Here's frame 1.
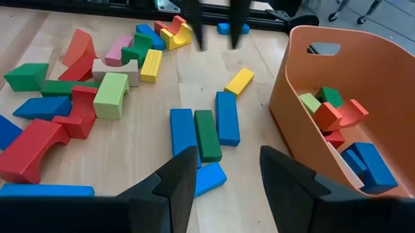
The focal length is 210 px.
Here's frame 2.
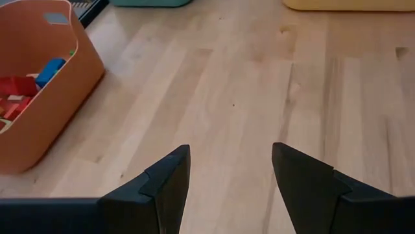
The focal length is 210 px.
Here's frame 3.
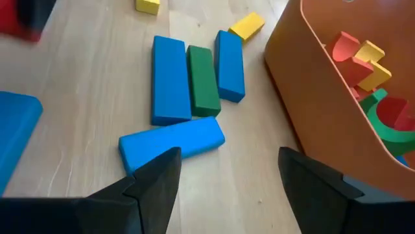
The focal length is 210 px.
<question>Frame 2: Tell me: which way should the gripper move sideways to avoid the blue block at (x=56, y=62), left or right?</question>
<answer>right</answer>
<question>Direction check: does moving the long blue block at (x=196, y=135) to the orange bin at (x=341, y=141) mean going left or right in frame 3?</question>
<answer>right</answer>
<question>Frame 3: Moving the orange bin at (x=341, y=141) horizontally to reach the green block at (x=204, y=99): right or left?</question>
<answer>left</answer>
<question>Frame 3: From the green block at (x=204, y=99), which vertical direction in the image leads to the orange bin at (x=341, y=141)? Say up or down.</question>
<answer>down</answer>
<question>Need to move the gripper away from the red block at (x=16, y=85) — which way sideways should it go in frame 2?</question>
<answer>right</answer>
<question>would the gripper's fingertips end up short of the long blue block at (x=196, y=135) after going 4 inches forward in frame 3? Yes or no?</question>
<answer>no</answer>
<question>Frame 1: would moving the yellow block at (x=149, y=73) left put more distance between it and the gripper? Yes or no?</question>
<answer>yes</answer>
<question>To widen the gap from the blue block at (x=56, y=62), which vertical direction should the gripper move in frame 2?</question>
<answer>down</answer>
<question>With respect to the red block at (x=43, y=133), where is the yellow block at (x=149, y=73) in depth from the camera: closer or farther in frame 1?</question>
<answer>farther</answer>
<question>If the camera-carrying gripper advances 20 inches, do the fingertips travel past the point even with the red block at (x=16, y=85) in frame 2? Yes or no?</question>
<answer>yes</answer>
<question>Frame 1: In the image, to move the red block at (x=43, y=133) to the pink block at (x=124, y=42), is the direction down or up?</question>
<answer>up</answer>
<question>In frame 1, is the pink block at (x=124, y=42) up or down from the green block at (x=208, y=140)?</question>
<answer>up</answer>
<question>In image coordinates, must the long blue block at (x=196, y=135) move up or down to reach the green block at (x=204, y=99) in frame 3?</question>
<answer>up</answer>
